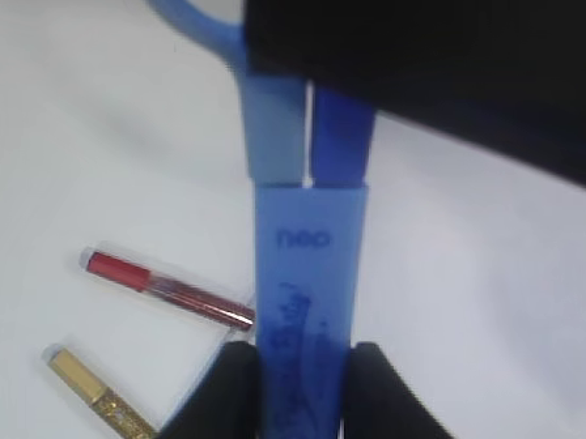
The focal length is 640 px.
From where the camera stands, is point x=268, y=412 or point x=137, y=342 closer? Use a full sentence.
From the camera's viewpoint, the closer of point x=268, y=412 and point x=137, y=342 is point x=268, y=412.
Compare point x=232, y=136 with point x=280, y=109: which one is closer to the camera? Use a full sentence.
Comparing how far point x=232, y=136 and point x=280, y=109 are from the camera, the nearer is point x=280, y=109.
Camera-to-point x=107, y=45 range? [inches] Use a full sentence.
Point x=107, y=45 is at a depth of 14.5 inches.
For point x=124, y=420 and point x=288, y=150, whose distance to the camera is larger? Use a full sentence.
Of point x=124, y=420 and point x=288, y=150, the more remote from the camera is point x=124, y=420.
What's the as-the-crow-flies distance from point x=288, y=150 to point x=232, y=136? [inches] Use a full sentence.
The Euclidean distance from point x=288, y=150 to point x=232, y=136 measures 11.9 inches.
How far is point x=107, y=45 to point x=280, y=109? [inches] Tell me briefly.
Straight-line distance, point x=107, y=45 to point x=280, y=109: 12.0 inches.
